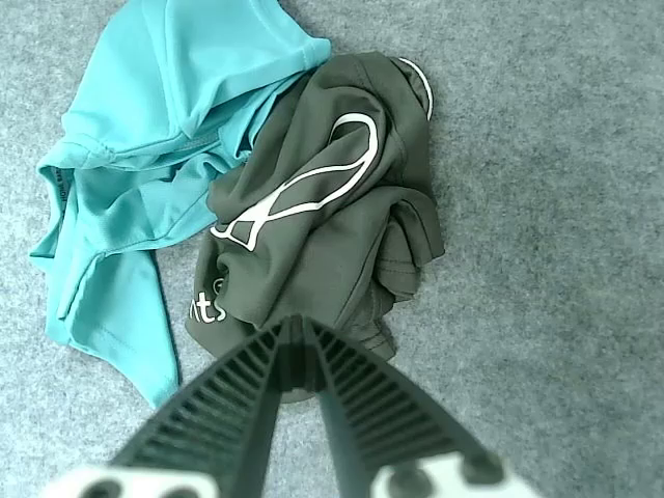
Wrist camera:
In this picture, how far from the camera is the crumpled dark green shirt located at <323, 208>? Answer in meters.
0.221m
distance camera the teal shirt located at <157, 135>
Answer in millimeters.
236mm
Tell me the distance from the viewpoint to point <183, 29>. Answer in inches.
9.5in
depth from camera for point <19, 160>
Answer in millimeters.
267mm
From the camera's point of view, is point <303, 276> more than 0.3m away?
nope
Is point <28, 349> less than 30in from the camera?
yep
